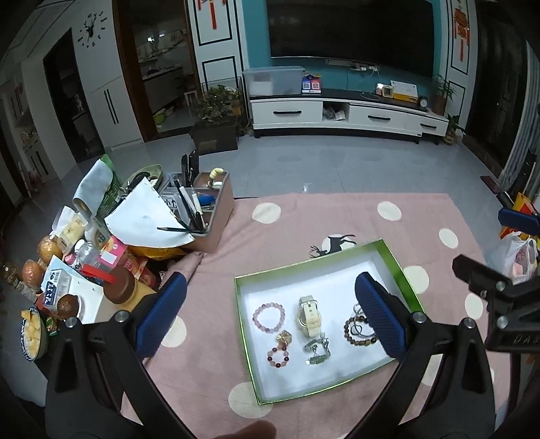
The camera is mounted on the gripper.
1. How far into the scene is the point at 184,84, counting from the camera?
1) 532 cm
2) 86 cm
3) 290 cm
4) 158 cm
3
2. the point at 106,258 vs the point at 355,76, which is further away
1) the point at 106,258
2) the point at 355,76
2
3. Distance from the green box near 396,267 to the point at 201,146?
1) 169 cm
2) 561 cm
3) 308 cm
1
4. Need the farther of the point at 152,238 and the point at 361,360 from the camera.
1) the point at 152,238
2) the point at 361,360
1
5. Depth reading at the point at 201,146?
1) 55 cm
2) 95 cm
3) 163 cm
3
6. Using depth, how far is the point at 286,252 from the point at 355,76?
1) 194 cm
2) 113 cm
1
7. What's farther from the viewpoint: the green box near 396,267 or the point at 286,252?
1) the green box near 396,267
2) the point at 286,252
2
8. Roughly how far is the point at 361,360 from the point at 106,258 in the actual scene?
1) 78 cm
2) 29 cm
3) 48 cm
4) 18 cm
3
